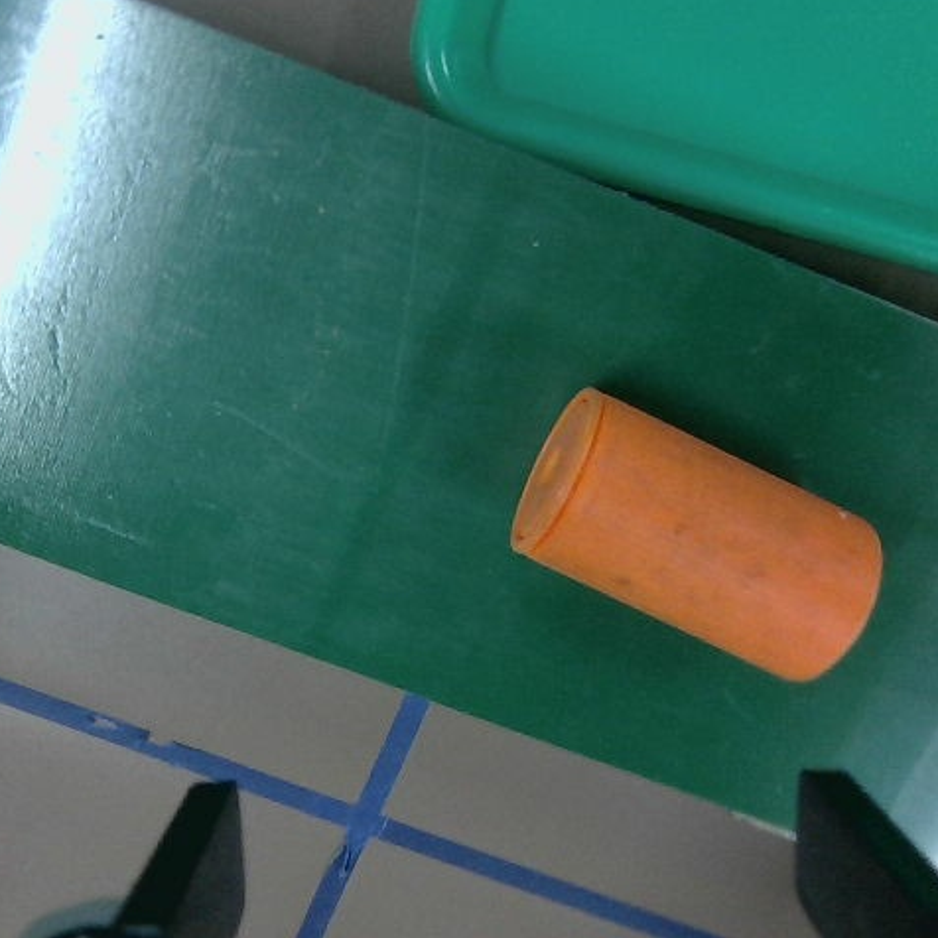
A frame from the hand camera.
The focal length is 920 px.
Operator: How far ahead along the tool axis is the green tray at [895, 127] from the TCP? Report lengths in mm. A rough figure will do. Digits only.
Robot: 149
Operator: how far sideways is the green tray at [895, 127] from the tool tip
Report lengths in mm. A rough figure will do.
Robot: 131 right
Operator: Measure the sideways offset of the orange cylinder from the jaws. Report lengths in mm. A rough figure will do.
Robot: 34 right
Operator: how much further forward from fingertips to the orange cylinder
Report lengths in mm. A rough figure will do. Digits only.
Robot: 67
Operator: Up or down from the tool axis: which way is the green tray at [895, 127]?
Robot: up
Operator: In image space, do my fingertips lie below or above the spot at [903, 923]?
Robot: above
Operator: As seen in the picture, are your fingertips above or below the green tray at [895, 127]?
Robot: below
